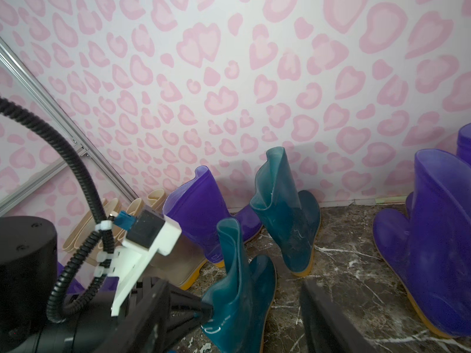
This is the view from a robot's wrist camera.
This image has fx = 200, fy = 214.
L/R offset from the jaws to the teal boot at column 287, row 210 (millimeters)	right: 100
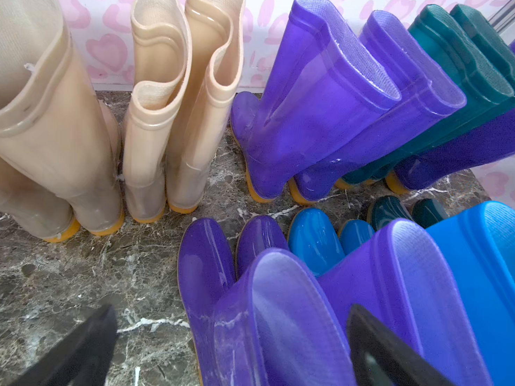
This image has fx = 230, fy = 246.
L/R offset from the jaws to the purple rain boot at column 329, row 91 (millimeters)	right: 102
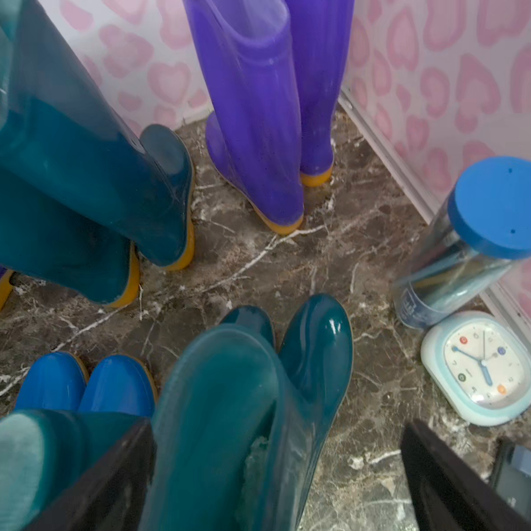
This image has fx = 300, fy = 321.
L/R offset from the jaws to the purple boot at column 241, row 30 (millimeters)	left: 23
